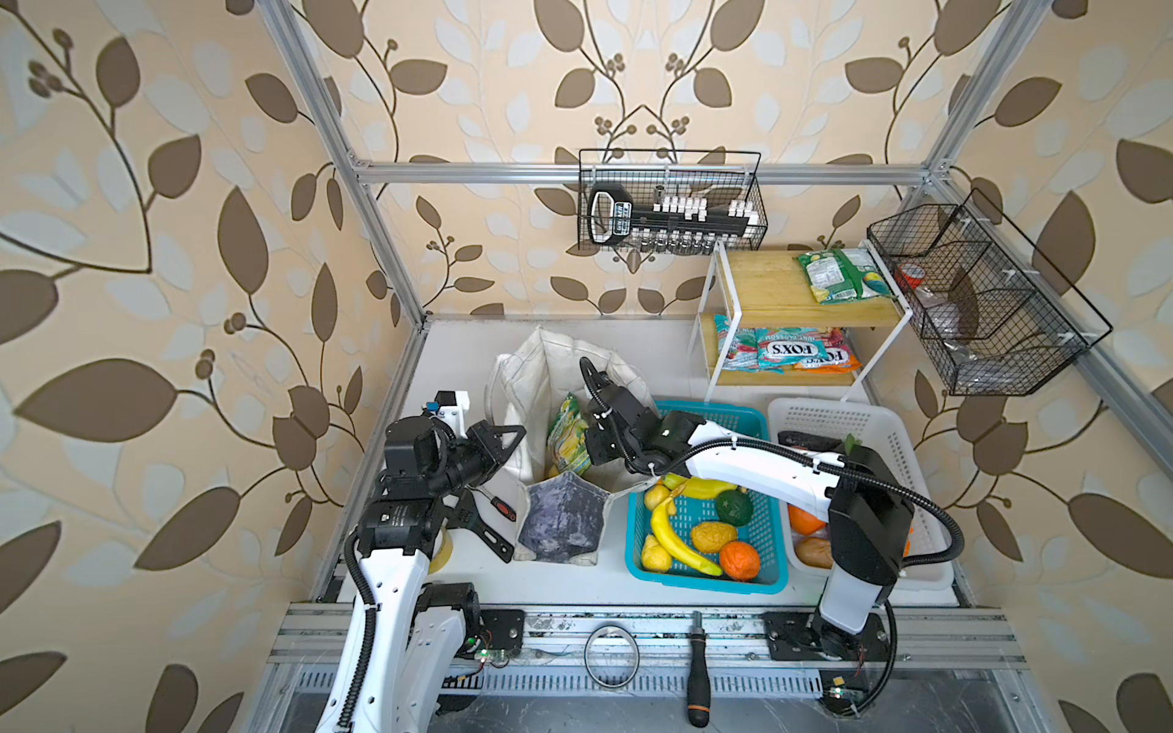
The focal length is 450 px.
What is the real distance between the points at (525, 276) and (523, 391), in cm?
43.5
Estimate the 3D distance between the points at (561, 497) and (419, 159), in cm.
74.5
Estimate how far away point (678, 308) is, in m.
1.238
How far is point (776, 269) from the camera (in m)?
0.851
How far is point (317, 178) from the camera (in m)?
0.857
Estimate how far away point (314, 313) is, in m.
0.840
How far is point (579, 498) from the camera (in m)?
0.703
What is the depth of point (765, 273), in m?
0.848
